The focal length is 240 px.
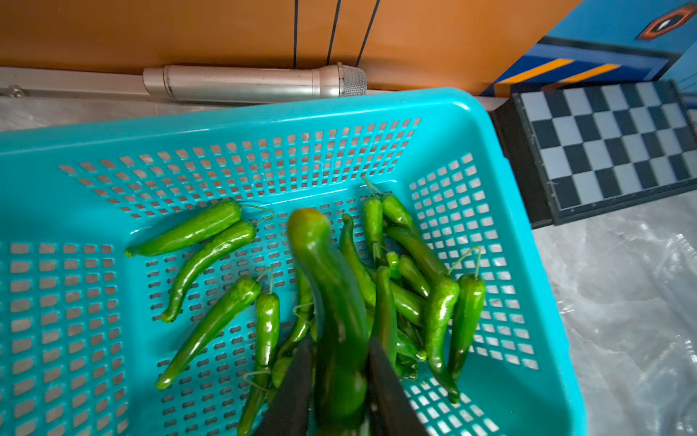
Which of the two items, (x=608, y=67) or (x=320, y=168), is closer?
(x=320, y=168)

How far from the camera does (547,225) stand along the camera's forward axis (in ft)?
0.991

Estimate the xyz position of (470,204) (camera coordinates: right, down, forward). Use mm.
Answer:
(112, -8, 212)

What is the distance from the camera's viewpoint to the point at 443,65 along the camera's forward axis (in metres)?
0.297

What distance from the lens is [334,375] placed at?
0.079 metres

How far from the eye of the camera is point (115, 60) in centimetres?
24.5

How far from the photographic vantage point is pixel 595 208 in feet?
0.983

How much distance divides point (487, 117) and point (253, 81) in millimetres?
227

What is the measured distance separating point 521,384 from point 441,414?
67 millimetres

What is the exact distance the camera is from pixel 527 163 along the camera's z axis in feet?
0.997

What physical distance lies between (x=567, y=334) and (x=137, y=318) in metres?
0.467

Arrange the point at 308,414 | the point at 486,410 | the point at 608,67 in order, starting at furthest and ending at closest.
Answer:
the point at 608,67 → the point at 486,410 → the point at 308,414

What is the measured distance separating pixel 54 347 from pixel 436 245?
29.9 cm

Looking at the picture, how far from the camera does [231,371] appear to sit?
21.9 centimetres

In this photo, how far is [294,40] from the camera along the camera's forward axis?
0.812 feet

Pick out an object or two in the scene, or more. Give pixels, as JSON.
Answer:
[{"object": "pepper", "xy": [320, 263]}]

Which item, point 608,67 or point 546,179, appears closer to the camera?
point 546,179

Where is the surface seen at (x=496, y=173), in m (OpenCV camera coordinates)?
(0.120, -0.030, 0.189)
